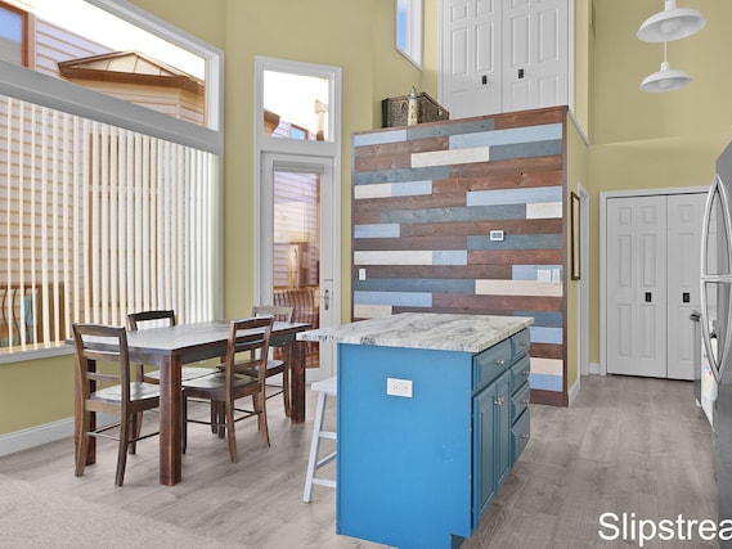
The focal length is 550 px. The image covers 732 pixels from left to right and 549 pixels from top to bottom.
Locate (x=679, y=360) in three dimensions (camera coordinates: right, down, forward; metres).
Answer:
(3.38, 0.93, 5.99)

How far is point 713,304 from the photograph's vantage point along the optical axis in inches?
179

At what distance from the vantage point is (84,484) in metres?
2.99

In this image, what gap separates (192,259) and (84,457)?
215cm

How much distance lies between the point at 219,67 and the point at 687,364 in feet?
18.6

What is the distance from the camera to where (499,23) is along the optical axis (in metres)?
6.59

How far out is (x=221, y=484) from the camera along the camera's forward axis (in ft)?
9.89

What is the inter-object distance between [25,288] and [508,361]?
3043 mm

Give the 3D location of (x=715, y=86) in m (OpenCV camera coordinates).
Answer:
(3.88, -2.08, 6.17)

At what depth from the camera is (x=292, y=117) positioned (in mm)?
5504

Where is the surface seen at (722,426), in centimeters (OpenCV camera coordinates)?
(144, 61, 225)

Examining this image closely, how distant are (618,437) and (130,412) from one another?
323 cm

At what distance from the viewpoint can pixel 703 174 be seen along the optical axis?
591cm

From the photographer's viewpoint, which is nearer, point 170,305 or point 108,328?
point 108,328

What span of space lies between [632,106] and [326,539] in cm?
615

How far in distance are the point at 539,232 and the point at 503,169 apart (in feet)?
2.11

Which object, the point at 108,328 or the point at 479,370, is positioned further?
the point at 108,328

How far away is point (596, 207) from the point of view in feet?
20.8

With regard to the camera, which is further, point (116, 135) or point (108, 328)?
point (116, 135)

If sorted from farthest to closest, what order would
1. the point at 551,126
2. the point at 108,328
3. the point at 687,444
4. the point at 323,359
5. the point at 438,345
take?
the point at 323,359, the point at 551,126, the point at 687,444, the point at 108,328, the point at 438,345

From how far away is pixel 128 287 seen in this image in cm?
429

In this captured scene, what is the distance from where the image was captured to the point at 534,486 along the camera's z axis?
9.89 feet

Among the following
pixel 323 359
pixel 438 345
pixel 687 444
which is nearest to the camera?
pixel 438 345
